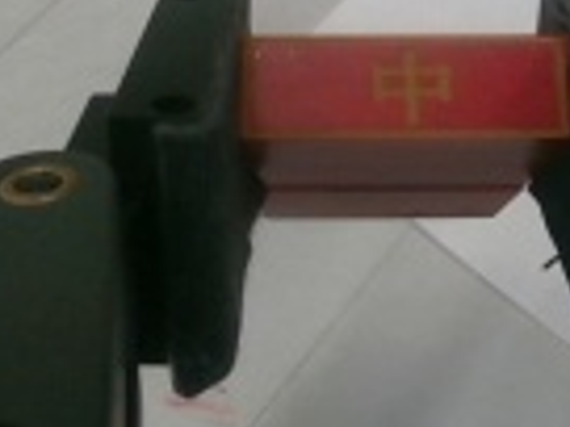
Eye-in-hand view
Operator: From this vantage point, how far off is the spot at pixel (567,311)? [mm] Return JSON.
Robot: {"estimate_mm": 180}
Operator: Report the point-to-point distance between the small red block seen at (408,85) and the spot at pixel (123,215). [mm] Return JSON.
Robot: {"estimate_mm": 37}
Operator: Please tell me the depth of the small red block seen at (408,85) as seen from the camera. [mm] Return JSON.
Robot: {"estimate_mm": 98}
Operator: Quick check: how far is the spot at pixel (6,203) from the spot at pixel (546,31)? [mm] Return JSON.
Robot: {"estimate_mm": 67}
